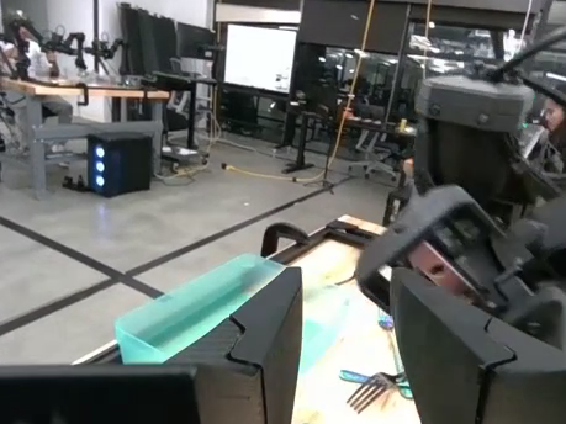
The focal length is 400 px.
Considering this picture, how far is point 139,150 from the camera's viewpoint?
126.84 inches

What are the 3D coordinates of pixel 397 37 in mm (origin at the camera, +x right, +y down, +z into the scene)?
(1199, -1818, 4085)

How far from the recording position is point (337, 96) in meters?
3.815

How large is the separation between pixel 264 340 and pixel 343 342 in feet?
1.689

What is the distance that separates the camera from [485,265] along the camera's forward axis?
0.544ft

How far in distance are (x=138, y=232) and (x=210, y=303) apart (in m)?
2.143

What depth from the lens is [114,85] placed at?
307.2 cm

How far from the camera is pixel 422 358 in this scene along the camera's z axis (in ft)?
0.267

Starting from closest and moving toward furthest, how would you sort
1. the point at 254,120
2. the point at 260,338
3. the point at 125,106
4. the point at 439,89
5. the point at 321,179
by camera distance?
1. the point at 260,338
2. the point at 439,89
3. the point at 125,106
4. the point at 321,179
5. the point at 254,120

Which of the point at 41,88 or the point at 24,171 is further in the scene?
the point at 24,171

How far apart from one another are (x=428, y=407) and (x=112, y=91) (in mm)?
3204

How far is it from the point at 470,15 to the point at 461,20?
0.285 feet

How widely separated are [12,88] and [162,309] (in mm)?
2700

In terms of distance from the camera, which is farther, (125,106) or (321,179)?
(321,179)

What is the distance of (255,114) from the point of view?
5068mm

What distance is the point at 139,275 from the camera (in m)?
2.072

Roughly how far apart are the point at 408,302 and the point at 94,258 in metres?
2.353

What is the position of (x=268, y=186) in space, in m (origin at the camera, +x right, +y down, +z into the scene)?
(-0.131, -0.237, 3.789)

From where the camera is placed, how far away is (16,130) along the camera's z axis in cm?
303.9

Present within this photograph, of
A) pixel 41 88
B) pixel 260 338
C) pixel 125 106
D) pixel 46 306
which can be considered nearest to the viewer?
pixel 260 338

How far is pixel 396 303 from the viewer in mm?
97

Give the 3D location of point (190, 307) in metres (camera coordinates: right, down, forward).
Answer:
(-0.121, 0.126, 0.535)

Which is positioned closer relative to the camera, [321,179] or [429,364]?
[429,364]
